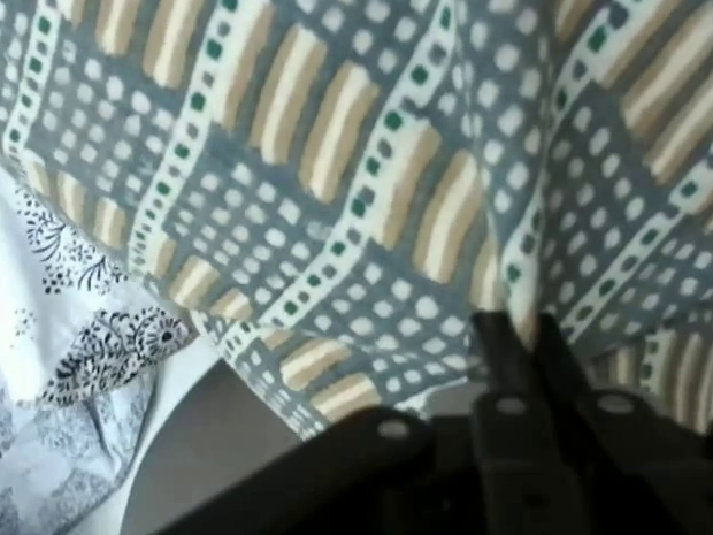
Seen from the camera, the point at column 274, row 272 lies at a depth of 19.2cm.
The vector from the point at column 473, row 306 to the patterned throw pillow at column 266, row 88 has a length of 6.2cm.
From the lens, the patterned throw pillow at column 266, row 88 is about 17.2cm away.
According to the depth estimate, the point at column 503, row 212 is 16.3cm from the camera.
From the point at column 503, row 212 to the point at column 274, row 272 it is 5.7cm.
